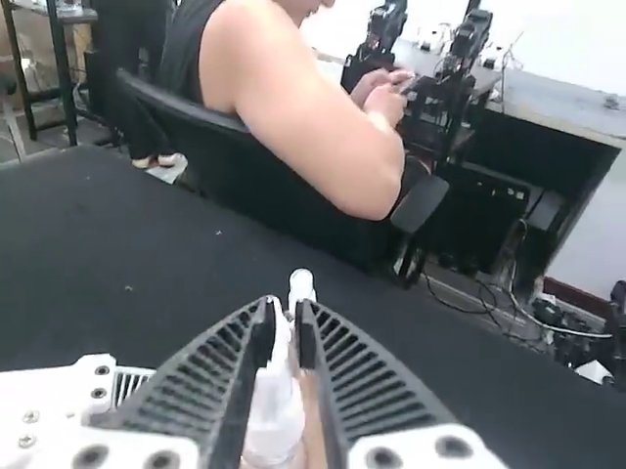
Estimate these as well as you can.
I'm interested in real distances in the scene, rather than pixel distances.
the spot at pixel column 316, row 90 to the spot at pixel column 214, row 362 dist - 459 millimetres
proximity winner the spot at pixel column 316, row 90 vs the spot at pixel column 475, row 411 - the spot at pixel column 475, row 411
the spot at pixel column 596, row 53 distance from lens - 1405 millimetres
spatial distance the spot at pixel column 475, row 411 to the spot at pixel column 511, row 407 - 40 millimetres
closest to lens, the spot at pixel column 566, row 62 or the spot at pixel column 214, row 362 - the spot at pixel column 214, row 362
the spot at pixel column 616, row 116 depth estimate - 1319 millimetres
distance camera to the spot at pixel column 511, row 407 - 443 millimetres
